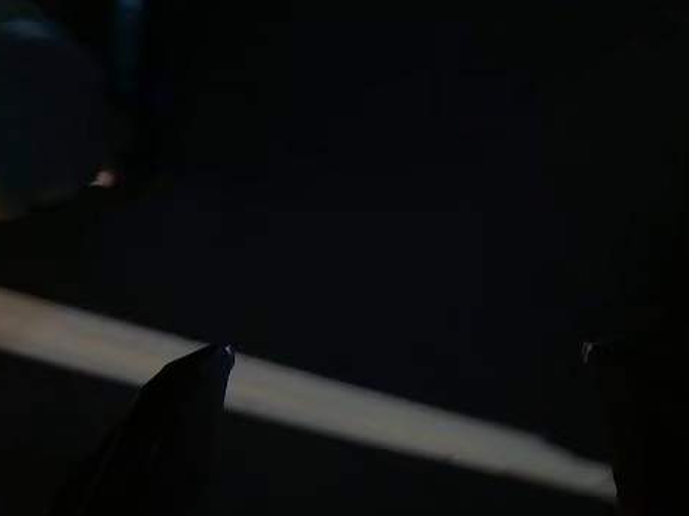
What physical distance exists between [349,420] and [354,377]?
47 millimetres

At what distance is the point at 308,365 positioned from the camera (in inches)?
23.96

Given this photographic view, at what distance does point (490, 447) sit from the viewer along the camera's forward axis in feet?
2.23

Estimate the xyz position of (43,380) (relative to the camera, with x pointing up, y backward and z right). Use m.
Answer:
(-0.114, -0.561, -0.278)

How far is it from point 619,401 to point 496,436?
0.63 metres

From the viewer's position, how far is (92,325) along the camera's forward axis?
560mm

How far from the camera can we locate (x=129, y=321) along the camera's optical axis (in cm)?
56.7

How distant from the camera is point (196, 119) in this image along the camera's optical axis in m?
0.55

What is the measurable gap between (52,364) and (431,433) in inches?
15.35

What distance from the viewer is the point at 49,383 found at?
1.847ft

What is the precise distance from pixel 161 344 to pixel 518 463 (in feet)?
1.41

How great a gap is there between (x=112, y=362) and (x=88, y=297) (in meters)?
0.07

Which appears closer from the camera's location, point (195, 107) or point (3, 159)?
point (3, 159)

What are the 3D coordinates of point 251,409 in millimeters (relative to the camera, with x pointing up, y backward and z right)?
(-152, -600, -92)

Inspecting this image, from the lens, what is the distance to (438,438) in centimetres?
66.0

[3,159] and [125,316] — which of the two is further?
[125,316]

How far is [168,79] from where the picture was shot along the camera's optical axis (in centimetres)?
53.2

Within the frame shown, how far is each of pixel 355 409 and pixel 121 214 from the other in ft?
0.99

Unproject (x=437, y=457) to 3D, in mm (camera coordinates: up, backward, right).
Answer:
(-225, -668, 105)

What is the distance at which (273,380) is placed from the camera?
60.1 centimetres
